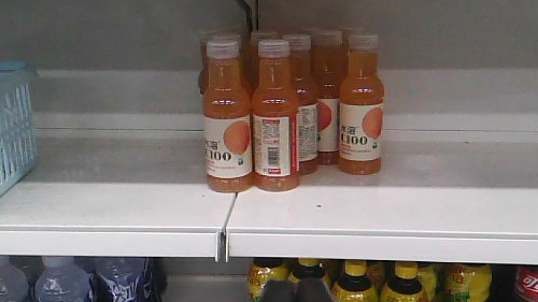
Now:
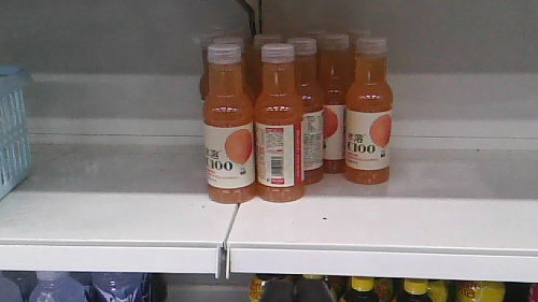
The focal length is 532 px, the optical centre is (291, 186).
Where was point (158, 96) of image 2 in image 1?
[158, 91]
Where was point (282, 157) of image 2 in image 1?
[278, 148]
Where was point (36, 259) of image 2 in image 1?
[42, 244]
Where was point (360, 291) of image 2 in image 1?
[353, 276]
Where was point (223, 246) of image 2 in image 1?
[222, 232]
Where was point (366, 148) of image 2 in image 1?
[358, 140]
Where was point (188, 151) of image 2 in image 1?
[188, 144]
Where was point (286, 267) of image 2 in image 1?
[283, 250]
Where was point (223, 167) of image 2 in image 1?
[221, 157]
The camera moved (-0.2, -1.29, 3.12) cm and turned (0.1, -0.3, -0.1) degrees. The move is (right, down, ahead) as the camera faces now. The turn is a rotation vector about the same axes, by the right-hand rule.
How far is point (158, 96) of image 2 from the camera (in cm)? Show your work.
Match in image 1: (158, 91)
Lens distortion: small
With the camera's turn undone = (158, 91) rotated by (-0.1, 0.3, 0.1) degrees = (161, 92)
Disparity in y = 92 − 96 = -4 px, too small to triangulate
Depth ≈ 88.2 cm
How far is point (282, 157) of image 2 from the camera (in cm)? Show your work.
Match in image 1: (278, 148)
Lens distortion: small
With the camera's turn undone = (278, 148) rotated by (-0.1, 0.3, 0.1) degrees = (281, 149)
Disparity in y = 149 − 157 = -8 px, too small to triangulate
Depth ≈ 66.6 cm
